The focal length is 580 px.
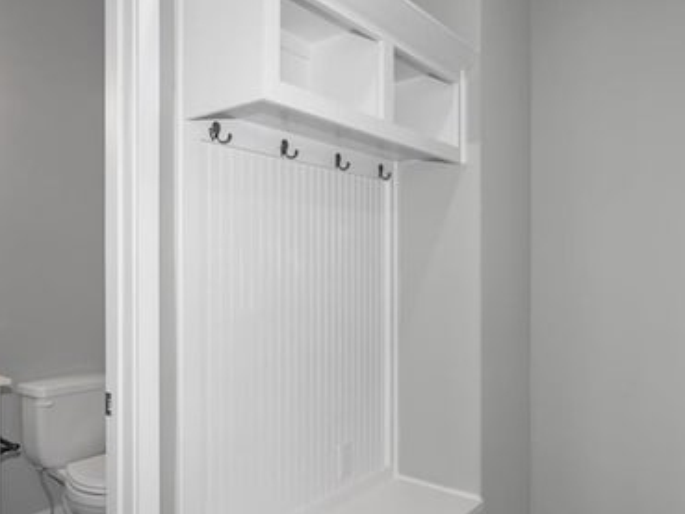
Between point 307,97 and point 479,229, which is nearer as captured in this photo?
point 307,97

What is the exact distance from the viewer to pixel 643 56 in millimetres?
2328

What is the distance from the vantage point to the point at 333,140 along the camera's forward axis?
1.90 meters

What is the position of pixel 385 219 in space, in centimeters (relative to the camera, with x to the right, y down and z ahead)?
(16, -14, 228)

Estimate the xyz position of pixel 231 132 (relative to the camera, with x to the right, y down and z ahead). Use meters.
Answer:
(-0.31, -0.34, 1.62)

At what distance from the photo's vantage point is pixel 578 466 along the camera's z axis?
2434 mm

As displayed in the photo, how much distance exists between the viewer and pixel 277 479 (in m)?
1.77

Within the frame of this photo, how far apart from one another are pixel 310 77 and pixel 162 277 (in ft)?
2.66

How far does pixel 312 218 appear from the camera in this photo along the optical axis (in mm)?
1932

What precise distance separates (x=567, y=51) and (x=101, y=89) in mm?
2255

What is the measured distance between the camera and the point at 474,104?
2155 mm

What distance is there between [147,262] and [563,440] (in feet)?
6.32

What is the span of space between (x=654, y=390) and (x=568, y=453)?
439 millimetres

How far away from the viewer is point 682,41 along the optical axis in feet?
7.38

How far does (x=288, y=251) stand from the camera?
1.84m

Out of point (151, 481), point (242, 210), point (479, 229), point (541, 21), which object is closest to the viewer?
point (151, 481)

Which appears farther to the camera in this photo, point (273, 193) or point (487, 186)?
point (487, 186)

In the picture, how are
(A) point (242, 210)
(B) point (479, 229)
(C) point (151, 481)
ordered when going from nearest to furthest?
(C) point (151, 481) → (A) point (242, 210) → (B) point (479, 229)

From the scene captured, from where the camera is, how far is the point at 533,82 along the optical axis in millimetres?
2582

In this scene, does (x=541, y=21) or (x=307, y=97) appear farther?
(x=541, y=21)

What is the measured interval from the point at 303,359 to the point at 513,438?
1.03m

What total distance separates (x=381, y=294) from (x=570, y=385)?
92cm

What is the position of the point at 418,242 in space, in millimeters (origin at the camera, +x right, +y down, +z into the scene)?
(291, -55, 2255)
